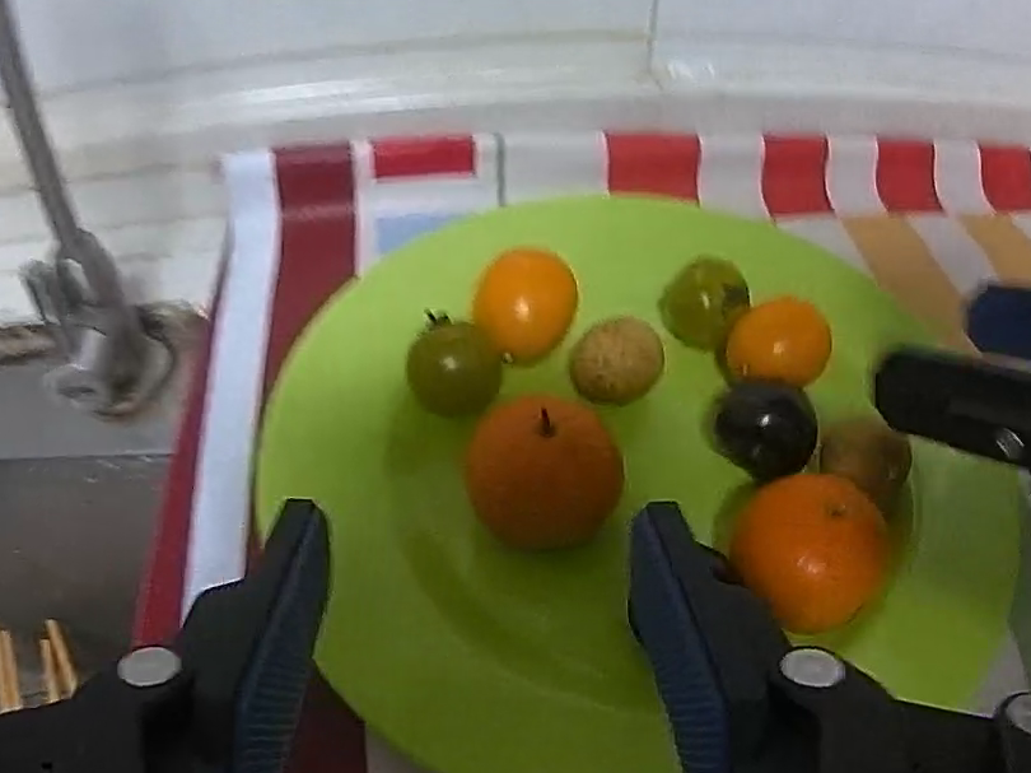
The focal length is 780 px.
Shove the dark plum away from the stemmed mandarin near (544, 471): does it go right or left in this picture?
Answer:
Right.
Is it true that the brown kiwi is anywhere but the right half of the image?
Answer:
No.
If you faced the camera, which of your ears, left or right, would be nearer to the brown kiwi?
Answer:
Left.
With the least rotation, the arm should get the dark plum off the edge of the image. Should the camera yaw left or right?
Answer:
Left.
